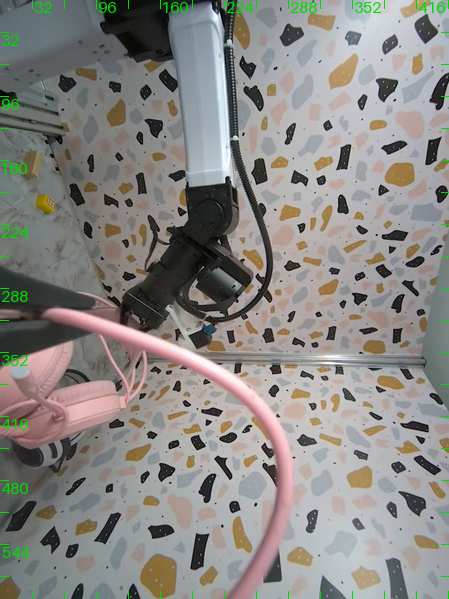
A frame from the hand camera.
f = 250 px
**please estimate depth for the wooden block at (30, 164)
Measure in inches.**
Somewhere near 23.0 inches.

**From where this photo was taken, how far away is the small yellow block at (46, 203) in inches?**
The camera is 24.3 inches from the small yellow block at (46, 203).

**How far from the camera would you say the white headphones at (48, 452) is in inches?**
19.6 inches.

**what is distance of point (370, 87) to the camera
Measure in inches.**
22.9 inches.

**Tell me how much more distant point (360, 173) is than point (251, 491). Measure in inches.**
Around 4.9 inches deeper.

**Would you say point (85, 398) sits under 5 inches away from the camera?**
No

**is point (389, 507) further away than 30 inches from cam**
No

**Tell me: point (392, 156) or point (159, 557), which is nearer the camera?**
Point (159, 557), by the look of it.

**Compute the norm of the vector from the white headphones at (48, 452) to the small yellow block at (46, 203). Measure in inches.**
About 21.8 inches.

